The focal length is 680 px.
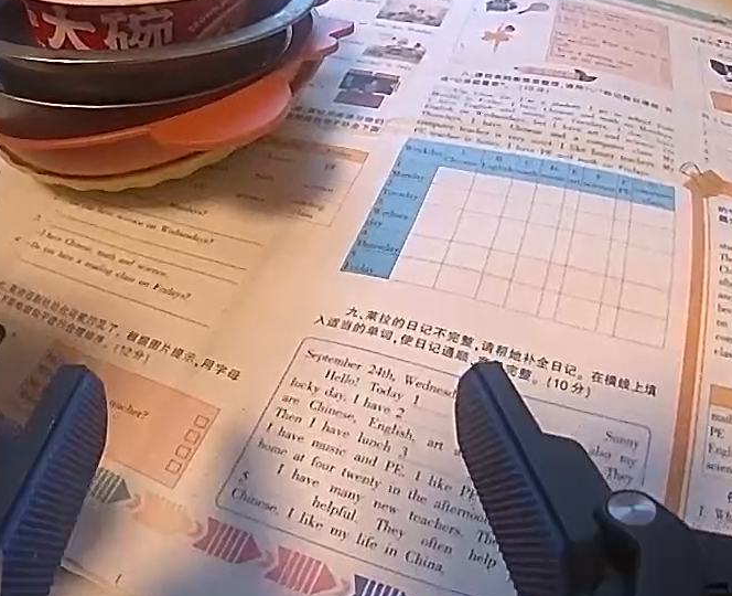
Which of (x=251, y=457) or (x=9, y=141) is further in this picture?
(x=9, y=141)

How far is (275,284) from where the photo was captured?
0.218 metres

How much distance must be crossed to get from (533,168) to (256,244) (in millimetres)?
106

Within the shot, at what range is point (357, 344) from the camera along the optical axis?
0.200 meters

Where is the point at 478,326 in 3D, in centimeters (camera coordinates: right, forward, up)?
(3.4, 20.2, -0.9)

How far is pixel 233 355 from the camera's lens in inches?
7.90

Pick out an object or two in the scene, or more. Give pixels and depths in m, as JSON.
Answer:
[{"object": "orange plate", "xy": [182, 134], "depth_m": 0.190}]

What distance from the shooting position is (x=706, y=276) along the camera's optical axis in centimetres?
20.8

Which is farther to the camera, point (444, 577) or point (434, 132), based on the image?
point (434, 132)

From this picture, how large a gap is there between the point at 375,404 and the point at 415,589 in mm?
54

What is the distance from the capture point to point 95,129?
0.193 metres

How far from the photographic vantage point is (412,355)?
0.196 meters

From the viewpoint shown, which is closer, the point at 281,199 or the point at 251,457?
the point at 251,457

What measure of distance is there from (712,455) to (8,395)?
0.692 ft

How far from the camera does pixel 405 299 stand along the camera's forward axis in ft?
0.686

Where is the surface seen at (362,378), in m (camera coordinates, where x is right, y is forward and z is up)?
(-0.001, 0.193, -0.023)

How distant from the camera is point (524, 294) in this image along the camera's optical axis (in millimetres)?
208

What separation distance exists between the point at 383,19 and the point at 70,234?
0.635 ft
